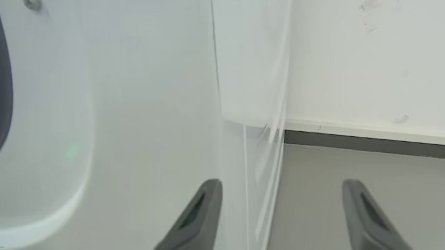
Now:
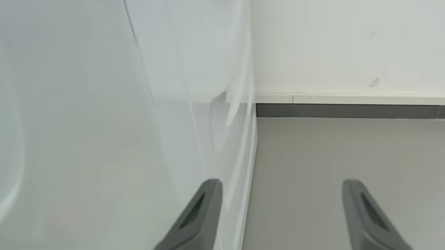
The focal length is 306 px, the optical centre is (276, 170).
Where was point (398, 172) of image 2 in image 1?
[423, 212]
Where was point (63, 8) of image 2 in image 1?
[159, 55]
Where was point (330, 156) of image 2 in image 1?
hidden
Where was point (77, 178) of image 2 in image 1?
[133, 203]
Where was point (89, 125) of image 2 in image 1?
[158, 157]
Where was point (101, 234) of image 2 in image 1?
out of view
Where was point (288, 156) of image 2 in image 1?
[312, 185]
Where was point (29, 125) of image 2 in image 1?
[101, 152]
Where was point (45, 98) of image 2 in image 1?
[122, 130]
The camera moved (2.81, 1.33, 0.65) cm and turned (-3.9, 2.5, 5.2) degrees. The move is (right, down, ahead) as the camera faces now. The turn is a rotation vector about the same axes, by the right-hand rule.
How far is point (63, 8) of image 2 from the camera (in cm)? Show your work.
Same point in image 1: (159, 55)
Lens distortion: too large to triangulate
Depth ≈ 13.7 cm
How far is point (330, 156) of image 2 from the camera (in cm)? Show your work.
Same point in image 1: hidden, so can't triangulate
Depth ≈ 74.4 cm
